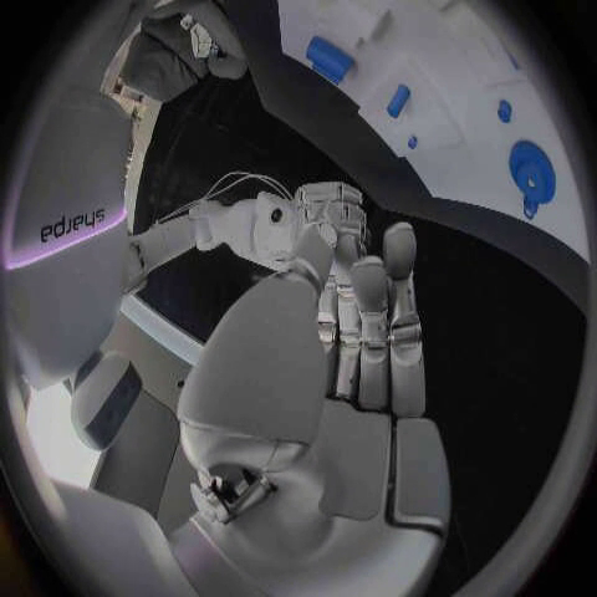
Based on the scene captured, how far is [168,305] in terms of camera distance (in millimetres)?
1426

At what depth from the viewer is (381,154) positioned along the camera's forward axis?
1.102 feet

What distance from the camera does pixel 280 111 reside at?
17.01 inches

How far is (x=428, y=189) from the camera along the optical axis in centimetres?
28.6

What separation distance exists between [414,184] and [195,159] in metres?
1.588

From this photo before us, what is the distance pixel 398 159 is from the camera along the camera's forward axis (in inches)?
11.75

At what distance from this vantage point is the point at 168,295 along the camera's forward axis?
140.5cm

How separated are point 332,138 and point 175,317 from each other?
1.833 meters

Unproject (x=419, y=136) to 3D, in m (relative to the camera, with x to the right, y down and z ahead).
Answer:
(0.175, -0.195, 0.166)

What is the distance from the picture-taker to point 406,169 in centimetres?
30.9

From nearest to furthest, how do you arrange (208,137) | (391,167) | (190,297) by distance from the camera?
(391,167) < (208,137) < (190,297)

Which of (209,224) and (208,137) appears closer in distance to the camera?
(209,224)

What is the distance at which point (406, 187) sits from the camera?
15.09 inches

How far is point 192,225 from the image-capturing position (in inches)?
15.25

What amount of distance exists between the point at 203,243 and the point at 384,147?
0.497m

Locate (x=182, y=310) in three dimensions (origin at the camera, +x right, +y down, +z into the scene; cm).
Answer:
(-121.6, 8.2, 145.7)

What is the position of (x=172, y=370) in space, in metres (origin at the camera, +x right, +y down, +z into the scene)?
(-1.399, 0.603, 1.440)

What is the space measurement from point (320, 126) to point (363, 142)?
15.2cm

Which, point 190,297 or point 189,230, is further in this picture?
point 190,297

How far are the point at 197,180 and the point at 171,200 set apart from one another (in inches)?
12.26

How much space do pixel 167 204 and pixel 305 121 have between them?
1463 mm

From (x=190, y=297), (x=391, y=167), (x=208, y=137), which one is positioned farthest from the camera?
(x=190, y=297)

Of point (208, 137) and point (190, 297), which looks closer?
point (208, 137)
